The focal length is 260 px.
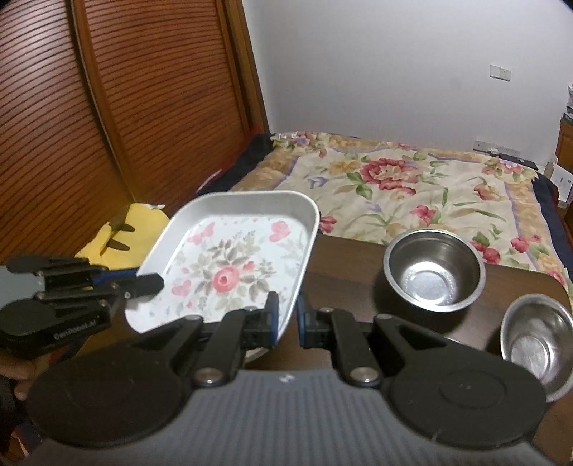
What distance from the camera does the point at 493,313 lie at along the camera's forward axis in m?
0.234

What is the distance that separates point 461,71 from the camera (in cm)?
121.0

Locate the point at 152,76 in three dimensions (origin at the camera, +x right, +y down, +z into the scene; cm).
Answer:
(-47.3, -54.7, 70.5)

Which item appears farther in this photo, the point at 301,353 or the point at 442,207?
the point at 442,207

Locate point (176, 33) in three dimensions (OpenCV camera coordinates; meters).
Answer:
(-0.426, -0.763, 0.716)

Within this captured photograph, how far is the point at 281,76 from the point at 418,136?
1157 mm

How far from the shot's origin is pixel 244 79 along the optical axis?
1091 millimetres

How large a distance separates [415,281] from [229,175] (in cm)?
91.5

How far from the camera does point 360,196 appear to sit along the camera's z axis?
90.2cm

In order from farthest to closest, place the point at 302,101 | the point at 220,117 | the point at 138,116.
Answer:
the point at 302,101, the point at 220,117, the point at 138,116

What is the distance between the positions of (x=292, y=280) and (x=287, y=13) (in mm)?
2106

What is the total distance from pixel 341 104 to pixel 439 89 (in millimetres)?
752

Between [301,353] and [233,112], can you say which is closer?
[301,353]

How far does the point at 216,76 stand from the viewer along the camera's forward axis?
0.980m

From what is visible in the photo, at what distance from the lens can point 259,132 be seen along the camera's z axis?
4.083 feet

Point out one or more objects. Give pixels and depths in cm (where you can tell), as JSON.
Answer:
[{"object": "larger bowl", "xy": [433, 274], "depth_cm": 29.7}, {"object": "smaller bowl", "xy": [535, 333]}, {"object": "table", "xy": [344, 265], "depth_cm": 34.1}]

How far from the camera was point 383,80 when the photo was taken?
1535 mm

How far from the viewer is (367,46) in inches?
55.58
